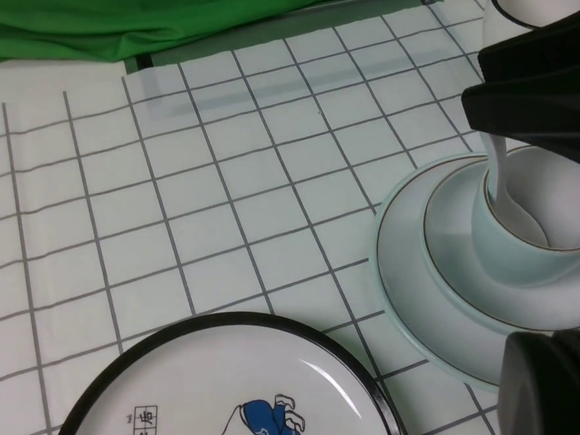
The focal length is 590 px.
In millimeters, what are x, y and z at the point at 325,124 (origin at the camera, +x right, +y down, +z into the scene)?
(28, -75, 475)

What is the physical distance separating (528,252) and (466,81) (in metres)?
0.233

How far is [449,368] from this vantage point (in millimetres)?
337

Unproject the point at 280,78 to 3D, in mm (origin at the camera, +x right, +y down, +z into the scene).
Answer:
(-8, -117, 502)

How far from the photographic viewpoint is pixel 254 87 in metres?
0.496

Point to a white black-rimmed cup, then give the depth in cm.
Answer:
(529, 3), 46.1 cm

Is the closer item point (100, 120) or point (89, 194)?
point (89, 194)

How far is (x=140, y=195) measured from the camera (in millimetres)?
435

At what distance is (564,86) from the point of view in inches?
8.85

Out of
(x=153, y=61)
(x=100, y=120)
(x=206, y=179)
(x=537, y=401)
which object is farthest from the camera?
(x=153, y=61)

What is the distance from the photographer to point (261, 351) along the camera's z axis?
1.163 ft

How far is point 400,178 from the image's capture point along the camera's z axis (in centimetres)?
44.4

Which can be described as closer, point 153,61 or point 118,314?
point 118,314

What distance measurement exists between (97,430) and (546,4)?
0.437m

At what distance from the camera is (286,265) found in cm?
40.2

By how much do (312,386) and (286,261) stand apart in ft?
0.302

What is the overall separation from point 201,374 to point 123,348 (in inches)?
2.17

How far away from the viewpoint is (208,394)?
0.345 m
